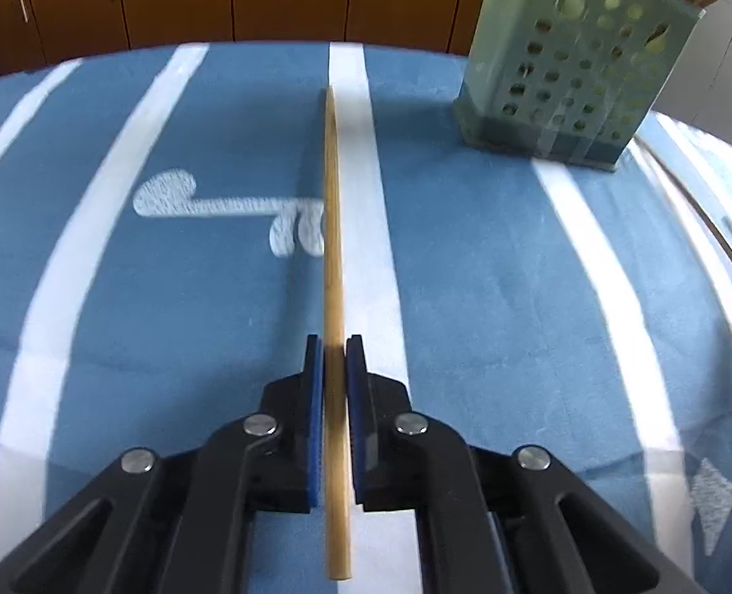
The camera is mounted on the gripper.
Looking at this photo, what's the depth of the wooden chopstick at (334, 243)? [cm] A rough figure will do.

Roughly 16 cm.

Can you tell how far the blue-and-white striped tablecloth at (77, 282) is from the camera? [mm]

Close to 140 mm.

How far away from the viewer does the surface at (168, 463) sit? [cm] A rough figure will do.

Its depth is about 7 cm.

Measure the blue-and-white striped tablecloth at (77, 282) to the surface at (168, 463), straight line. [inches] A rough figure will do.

The distance is about 5 in.

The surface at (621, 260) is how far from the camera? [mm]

193 mm, roughly.

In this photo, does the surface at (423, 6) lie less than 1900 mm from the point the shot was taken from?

yep

